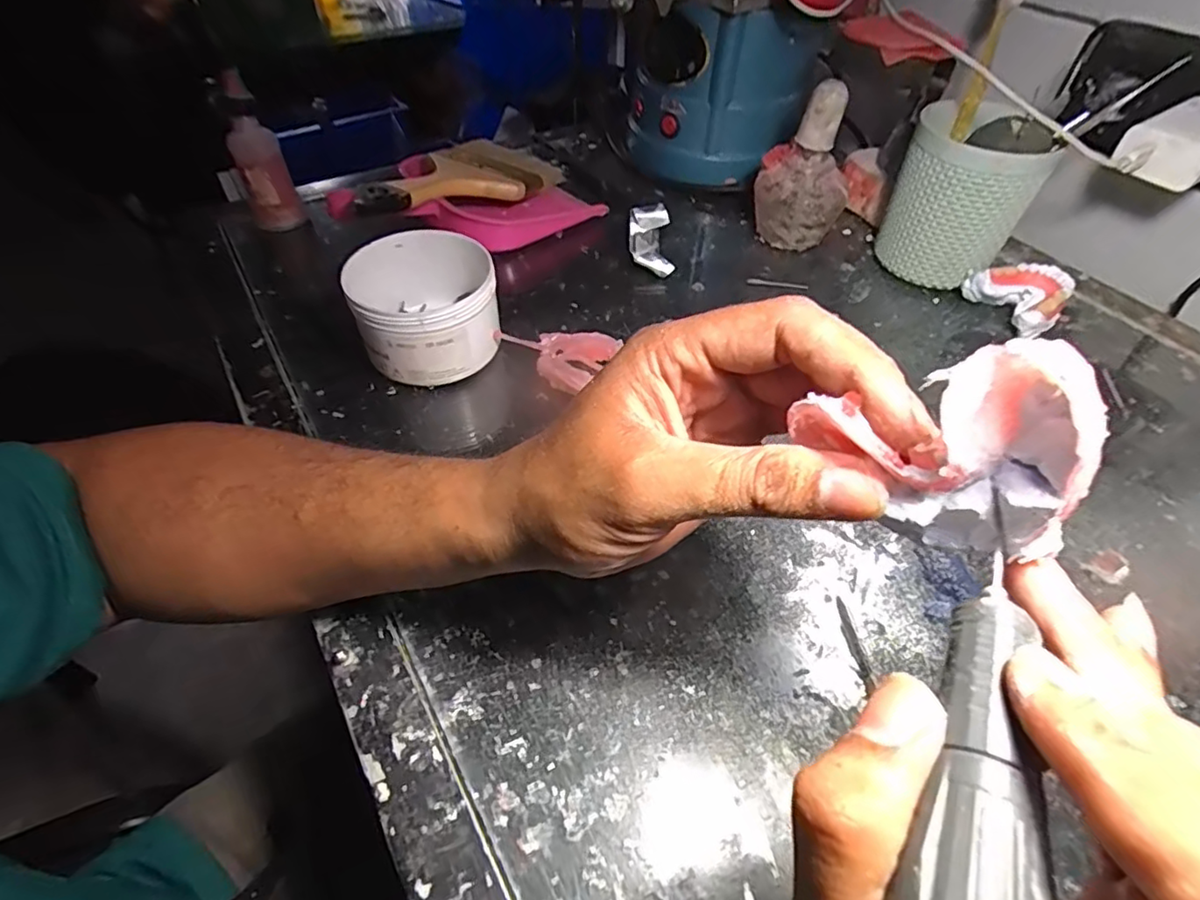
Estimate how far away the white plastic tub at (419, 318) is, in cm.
39.5
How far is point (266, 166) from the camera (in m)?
0.473
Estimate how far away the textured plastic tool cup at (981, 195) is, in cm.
44.9
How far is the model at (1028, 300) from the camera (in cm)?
44.3
